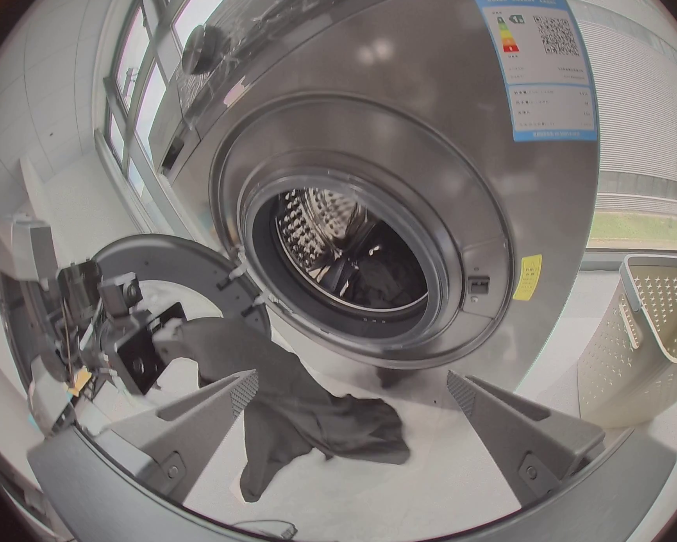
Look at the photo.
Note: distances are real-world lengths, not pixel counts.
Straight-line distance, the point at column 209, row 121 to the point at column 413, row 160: 23 cm.
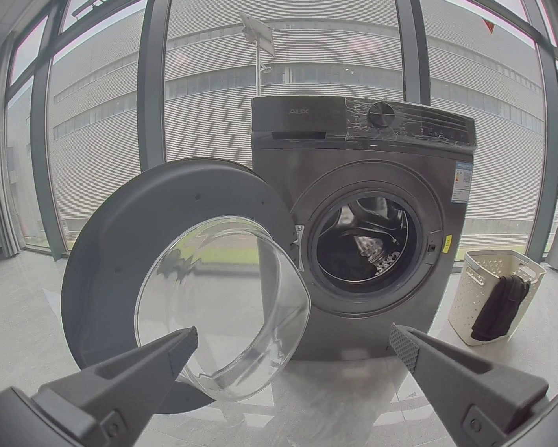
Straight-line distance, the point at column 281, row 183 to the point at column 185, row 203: 27 cm.
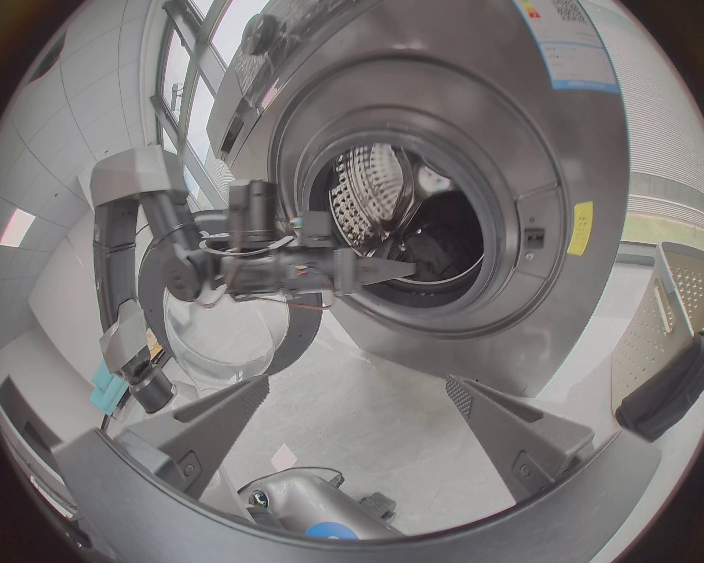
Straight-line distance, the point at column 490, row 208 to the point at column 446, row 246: 21 cm.
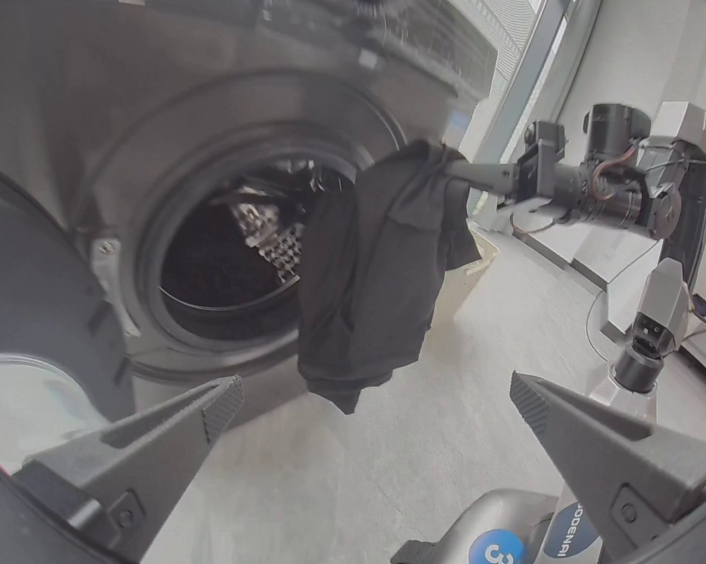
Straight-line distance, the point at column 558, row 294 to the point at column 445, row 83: 196 cm.
